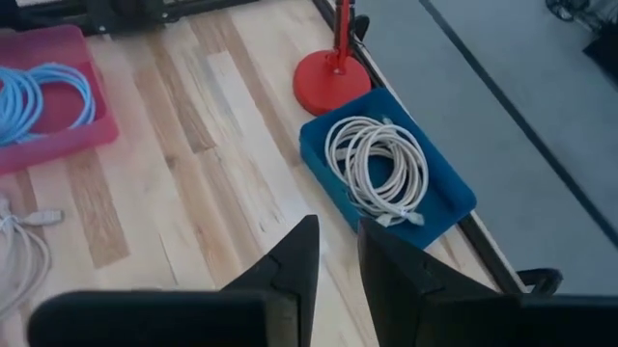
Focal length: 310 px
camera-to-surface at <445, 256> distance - 20.5 inches
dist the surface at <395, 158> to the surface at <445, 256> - 7.2 inches
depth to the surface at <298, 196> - 20.3 inches
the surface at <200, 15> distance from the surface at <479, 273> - 27.8 inches
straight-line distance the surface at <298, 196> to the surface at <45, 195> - 14.5 inches
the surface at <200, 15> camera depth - 24.6 inches
